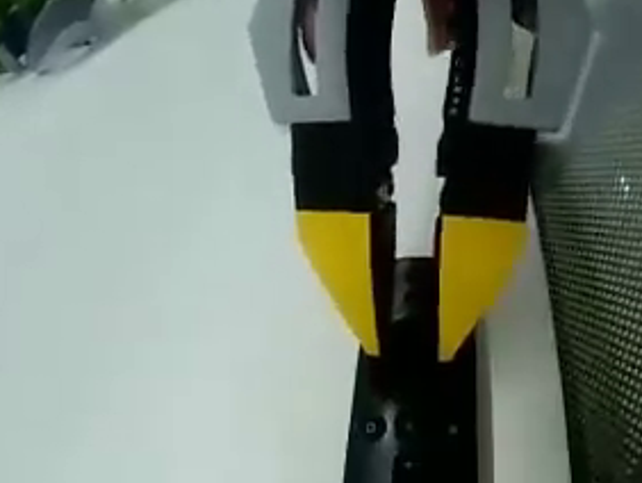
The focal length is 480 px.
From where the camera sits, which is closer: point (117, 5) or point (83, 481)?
point (83, 481)

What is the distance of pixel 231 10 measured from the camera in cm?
51.6

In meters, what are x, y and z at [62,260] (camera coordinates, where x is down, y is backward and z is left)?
(0.006, -0.231, 0.139)

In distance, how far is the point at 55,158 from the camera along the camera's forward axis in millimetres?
321

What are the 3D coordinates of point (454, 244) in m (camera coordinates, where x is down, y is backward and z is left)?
(0.001, -0.116, -0.033)

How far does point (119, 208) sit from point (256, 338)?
131 millimetres

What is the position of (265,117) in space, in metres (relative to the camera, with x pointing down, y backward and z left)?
(-0.079, -0.300, 0.037)

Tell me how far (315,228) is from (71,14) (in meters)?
0.547

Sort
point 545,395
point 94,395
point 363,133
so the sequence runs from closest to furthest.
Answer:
point 363,133 < point 545,395 < point 94,395

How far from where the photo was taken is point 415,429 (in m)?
0.126

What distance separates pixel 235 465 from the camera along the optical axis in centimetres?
14.2

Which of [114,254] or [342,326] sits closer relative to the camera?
[342,326]

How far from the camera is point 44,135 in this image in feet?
1.175

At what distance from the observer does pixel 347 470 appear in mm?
127

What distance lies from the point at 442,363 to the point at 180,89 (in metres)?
0.309

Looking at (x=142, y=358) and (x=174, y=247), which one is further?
(x=174, y=247)

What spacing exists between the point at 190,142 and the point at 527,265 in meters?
0.212

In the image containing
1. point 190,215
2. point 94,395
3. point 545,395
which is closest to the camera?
point 545,395

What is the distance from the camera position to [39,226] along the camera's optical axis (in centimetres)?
25.9

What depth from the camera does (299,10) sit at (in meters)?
0.112

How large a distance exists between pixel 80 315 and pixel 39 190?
143 mm

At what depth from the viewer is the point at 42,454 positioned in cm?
15.3

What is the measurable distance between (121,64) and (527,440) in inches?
18.96
